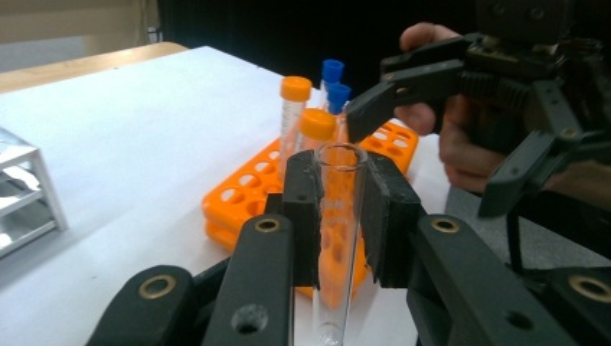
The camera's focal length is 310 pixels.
In this picture, how far from the camera is point <41, 215>?
Answer:
about 0.219 m
For this image, determine the depth of point <454, 22>.
Answer:
about 0.908 m
Depth of point <23, 330> from the viewer?
Answer:
about 0.181 m
